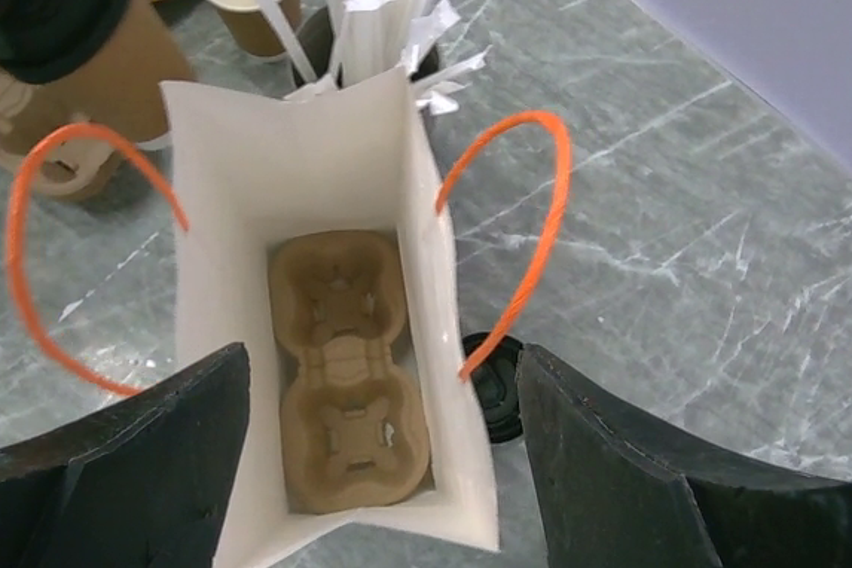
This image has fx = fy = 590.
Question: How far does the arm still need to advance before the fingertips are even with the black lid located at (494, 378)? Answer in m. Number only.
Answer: 0.174

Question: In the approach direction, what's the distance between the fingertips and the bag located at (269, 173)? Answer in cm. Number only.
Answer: 17.9

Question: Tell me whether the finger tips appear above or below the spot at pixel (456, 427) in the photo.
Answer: Above

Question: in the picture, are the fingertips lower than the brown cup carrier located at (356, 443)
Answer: No

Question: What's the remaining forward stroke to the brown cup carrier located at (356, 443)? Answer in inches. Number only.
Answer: 4.7

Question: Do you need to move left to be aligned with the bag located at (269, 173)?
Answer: Yes

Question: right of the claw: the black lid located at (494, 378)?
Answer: Yes

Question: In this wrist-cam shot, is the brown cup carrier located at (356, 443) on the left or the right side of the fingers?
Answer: left

